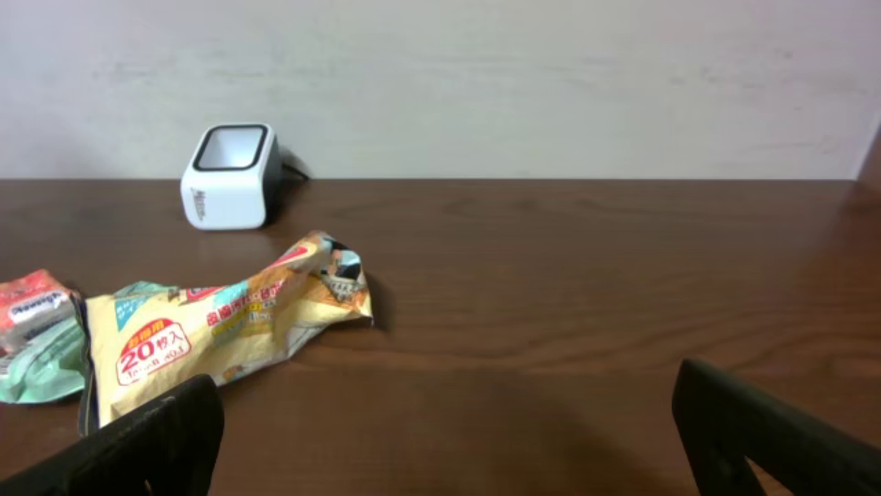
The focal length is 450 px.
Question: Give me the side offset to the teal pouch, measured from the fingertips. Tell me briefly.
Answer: Approximately 25.1 cm left.

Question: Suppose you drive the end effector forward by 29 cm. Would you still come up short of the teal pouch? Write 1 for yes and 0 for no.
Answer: 0

